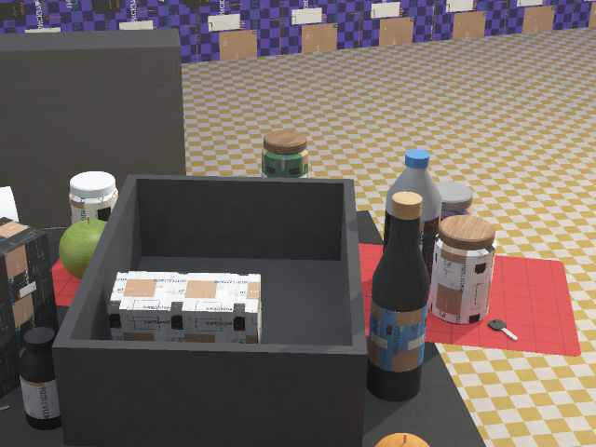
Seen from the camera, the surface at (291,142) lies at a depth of 1.295m.
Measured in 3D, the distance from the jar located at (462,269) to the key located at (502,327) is 0.097m.
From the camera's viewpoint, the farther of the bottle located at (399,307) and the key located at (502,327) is the key.
